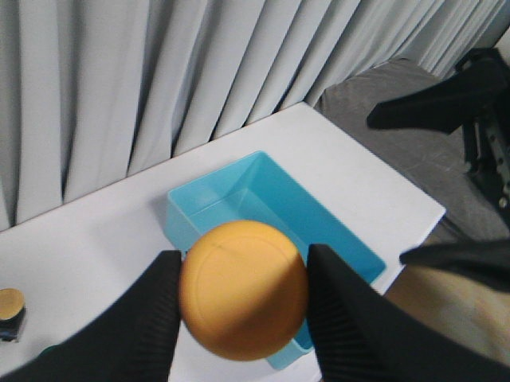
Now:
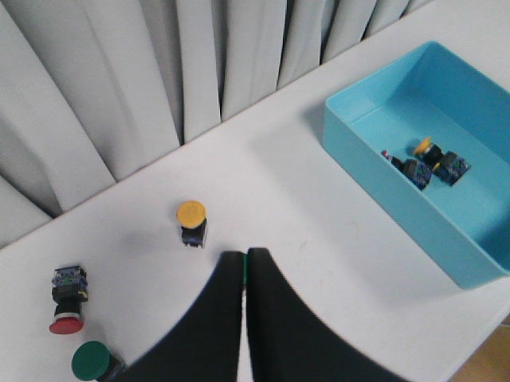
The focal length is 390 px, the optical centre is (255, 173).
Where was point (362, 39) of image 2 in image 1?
[209, 140]
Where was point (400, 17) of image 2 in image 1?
[242, 126]
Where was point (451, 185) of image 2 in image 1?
hidden
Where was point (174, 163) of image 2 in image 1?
out of view
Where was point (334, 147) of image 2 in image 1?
[174, 235]
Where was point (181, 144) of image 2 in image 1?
[11, 225]
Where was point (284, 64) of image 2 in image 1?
[135, 154]
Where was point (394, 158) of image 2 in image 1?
hidden
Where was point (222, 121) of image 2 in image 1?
[64, 203]
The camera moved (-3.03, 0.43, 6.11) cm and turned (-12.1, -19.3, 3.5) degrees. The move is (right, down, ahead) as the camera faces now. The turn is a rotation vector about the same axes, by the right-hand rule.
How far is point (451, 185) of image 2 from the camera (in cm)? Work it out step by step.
Same point in image 1: hidden, so can't triangulate
Estimated depth ≈ 60.6 cm
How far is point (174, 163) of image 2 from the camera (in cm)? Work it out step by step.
Same point in image 1: out of view, so can't triangulate
Estimated depth ≈ 63.3 cm
